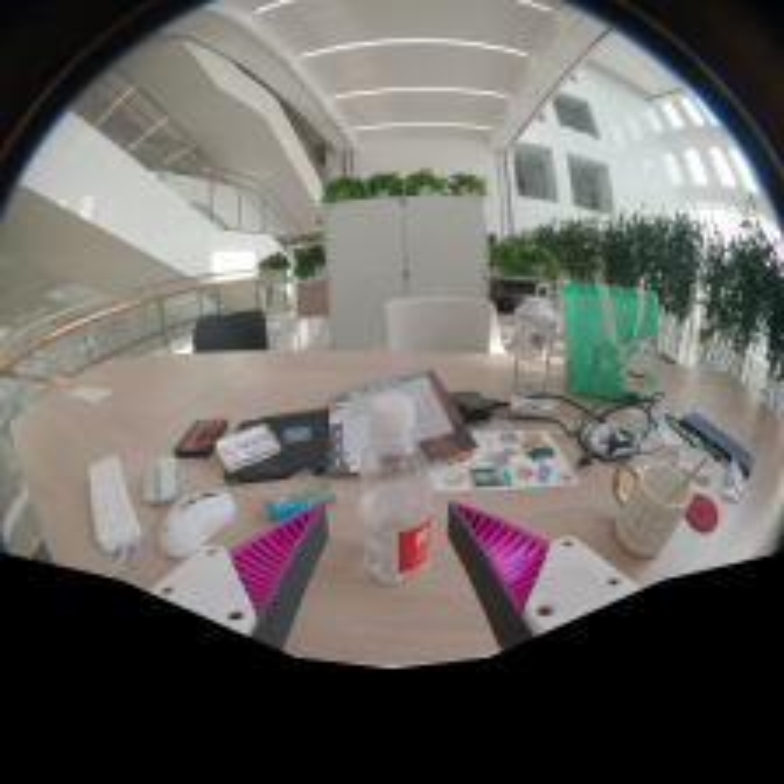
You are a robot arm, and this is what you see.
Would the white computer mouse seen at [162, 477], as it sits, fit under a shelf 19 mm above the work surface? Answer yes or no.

No.

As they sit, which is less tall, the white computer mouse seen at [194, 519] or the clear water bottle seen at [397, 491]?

Of the white computer mouse seen at [194, 519] and the clear water bottle seen at [397, 491], the white computer mouse is less tall.

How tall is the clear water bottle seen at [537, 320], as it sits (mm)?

In this pose, the height of the clear water bottle seen at [537, 320] is 197 mm.

